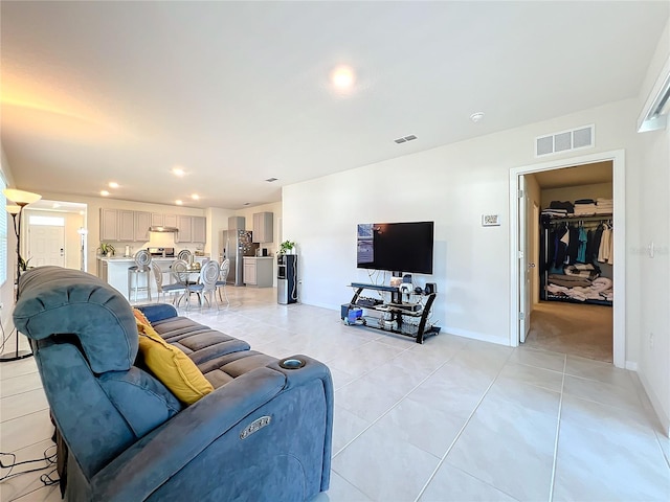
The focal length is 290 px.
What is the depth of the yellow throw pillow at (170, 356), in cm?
110.3
